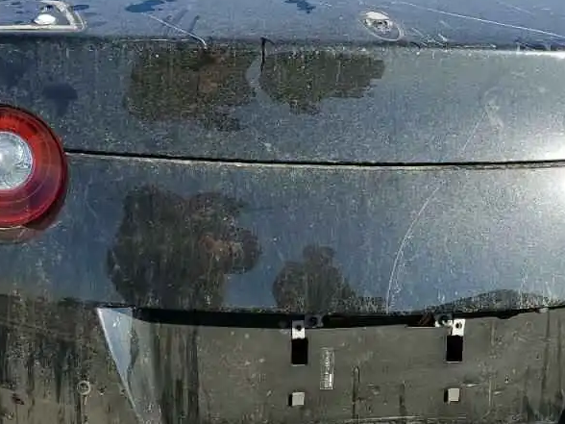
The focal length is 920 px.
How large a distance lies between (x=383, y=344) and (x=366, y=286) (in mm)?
138

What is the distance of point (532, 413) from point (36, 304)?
83 centimetres

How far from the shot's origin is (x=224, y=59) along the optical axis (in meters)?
1.36

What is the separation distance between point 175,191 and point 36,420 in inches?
16.2

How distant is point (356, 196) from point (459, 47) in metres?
0.29

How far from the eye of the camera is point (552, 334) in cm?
150

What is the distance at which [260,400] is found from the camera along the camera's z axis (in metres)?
1.46

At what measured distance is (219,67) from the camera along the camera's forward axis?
1.36m

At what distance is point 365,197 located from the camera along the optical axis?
138cm

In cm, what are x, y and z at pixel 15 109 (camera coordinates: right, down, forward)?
(-39, -15, 134)

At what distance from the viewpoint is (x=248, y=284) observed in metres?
1.36

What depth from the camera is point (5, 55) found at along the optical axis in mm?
1330

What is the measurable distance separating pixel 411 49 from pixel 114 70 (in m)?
0.45

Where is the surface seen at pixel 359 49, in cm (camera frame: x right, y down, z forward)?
(12, -25, 139)

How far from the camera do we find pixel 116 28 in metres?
1.38

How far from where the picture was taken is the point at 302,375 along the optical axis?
57.4 inches

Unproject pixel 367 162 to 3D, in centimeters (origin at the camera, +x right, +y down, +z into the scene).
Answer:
(13, -7, 138)

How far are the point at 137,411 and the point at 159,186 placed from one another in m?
0.35
